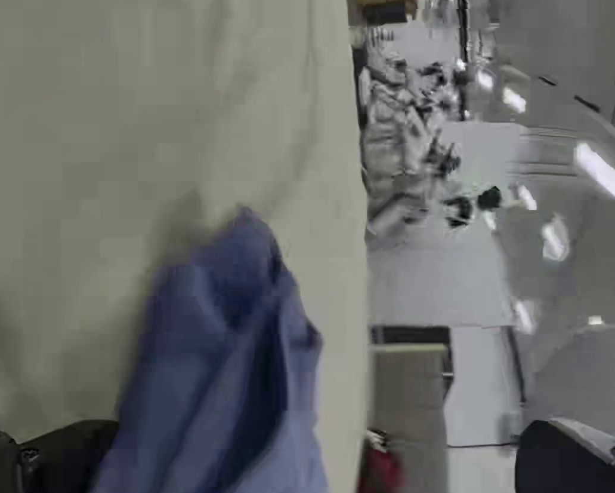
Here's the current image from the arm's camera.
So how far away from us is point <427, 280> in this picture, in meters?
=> 3.328 meters
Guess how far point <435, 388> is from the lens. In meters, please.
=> 1.355 meters
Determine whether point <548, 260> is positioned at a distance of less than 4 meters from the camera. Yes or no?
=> No
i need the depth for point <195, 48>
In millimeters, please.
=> 138 millimeters
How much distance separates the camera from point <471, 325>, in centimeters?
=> 289.6 centimeters
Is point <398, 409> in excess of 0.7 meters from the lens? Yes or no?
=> Yes
